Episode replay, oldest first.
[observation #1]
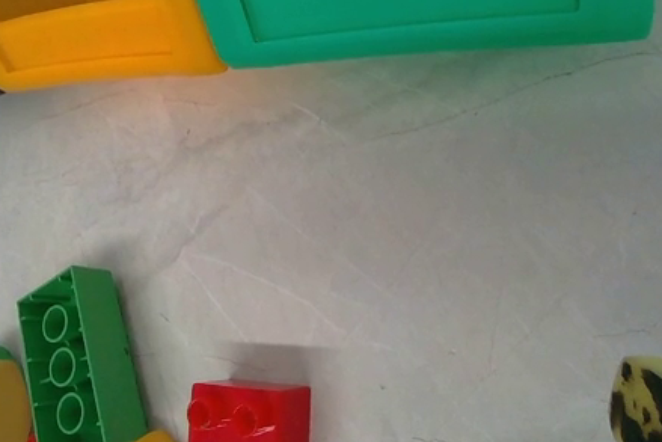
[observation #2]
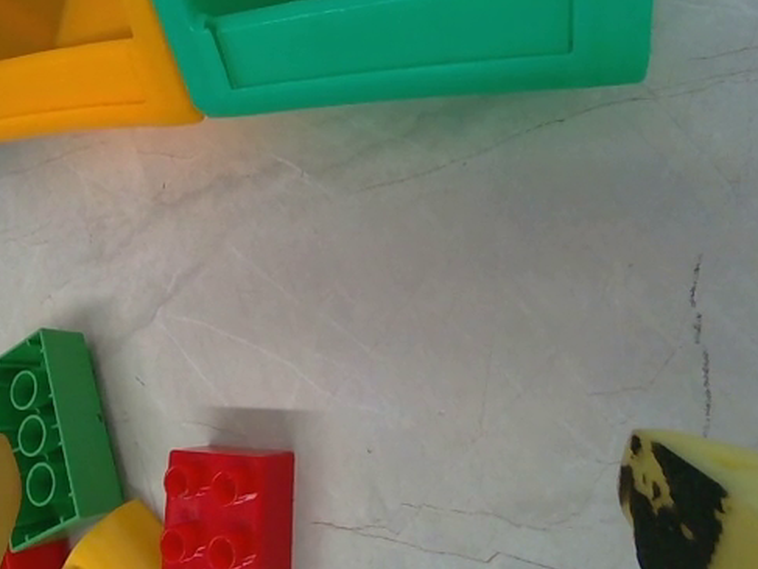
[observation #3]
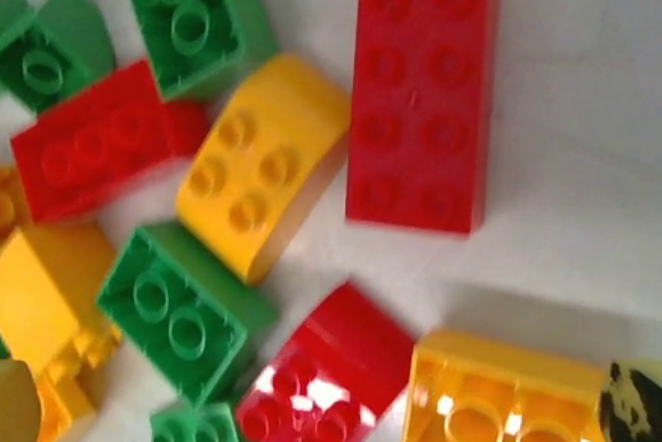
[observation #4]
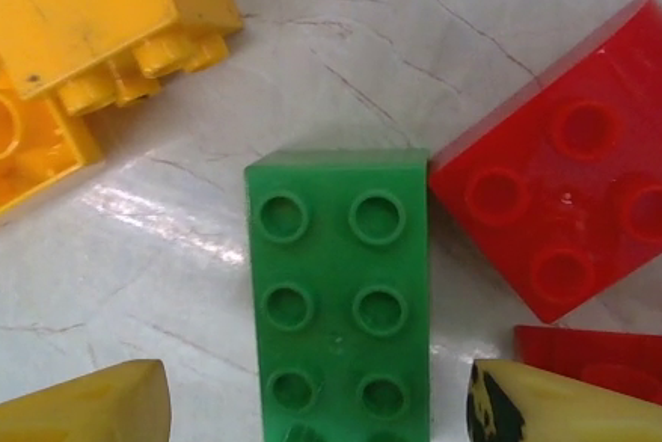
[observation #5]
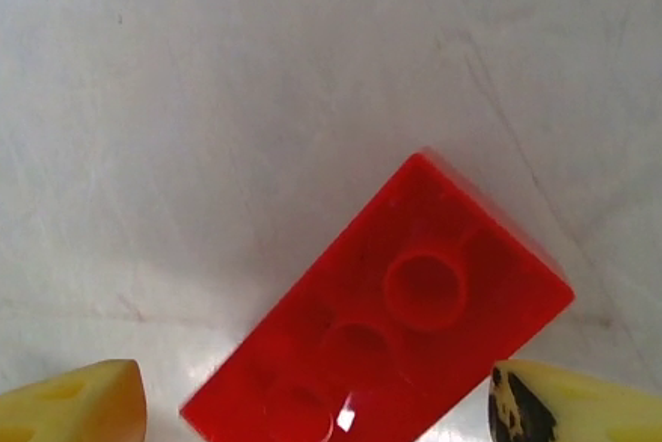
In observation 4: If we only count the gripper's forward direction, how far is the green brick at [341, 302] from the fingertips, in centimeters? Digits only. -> 1.3
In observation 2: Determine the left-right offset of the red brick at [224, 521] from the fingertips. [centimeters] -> left by 2.4
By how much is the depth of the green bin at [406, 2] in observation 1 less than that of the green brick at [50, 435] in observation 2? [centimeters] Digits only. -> 4.5
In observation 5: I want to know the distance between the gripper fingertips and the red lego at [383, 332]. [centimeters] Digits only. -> 1.4
